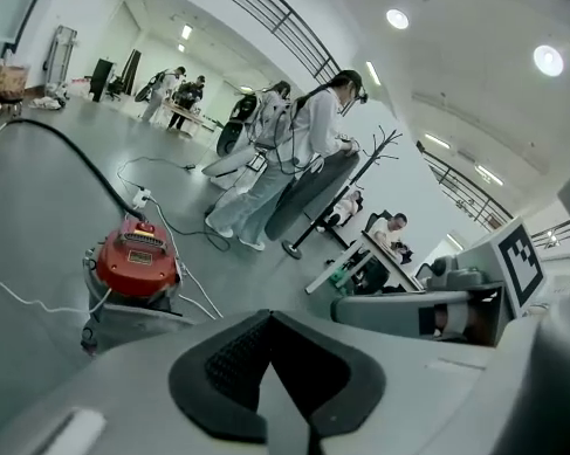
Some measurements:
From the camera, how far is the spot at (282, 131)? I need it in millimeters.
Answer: 1112 mm, roughly.
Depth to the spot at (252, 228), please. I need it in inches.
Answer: Roughly 60.6 in.
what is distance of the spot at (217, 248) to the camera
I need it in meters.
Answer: 1.292 m, roughly.
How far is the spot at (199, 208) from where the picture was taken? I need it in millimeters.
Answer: 1542 mm, roughly.
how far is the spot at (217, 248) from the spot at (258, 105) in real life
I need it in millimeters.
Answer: I get 1601 mm.
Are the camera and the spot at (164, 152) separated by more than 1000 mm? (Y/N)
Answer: Y.
